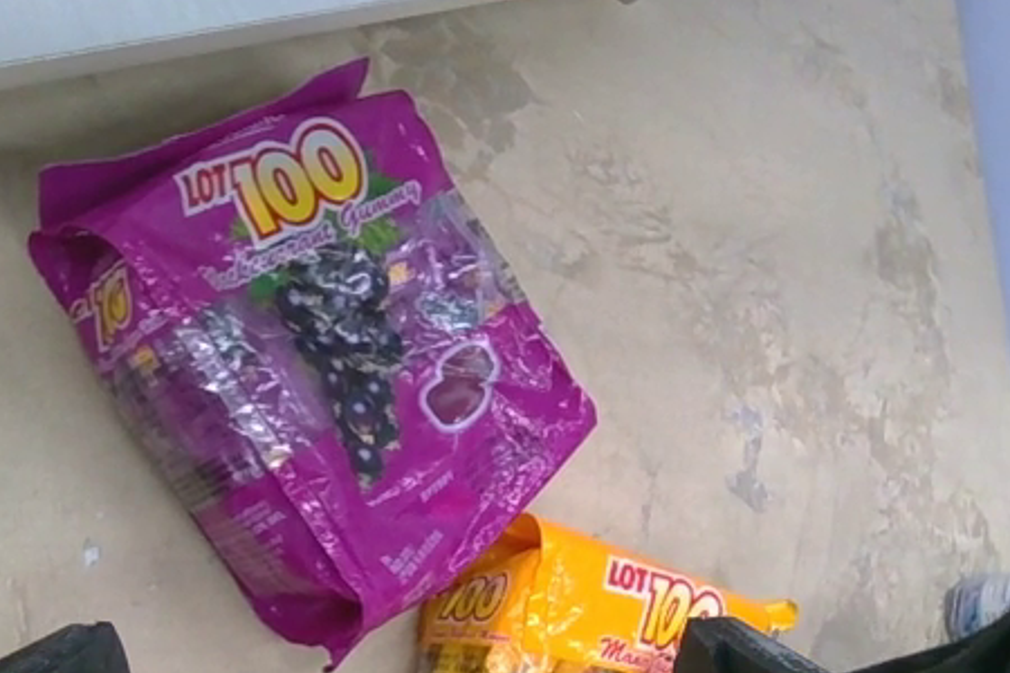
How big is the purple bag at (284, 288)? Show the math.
Actual span ≈ 16.3 cm
Edge pixels: (193, 133), (455, 577)
Apparent span = √((455 − 193)² + (577 − 133)²) = 516 px
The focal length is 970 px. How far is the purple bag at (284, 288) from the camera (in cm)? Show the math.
Depth = focal length × actual span / apparent span = 970 × 16.3 / 516 = 30.6 cm
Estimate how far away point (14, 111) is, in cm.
30.7
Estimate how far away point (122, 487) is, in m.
0.311
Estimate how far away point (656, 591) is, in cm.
35.5
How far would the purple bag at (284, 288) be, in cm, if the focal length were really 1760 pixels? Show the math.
Depth = focal length × actual span / apparent span = 1760 × 16.3 / 516 = 55.6 cm
